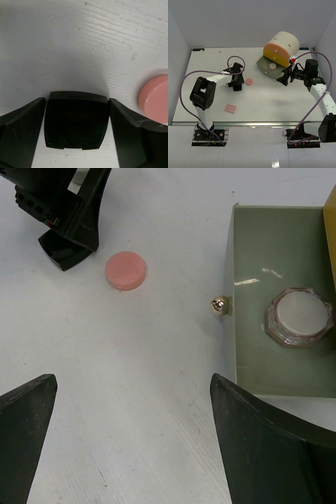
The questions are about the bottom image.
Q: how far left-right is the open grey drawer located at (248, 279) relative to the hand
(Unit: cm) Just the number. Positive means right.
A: 14.6
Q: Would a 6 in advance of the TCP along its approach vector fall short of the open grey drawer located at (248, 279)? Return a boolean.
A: True
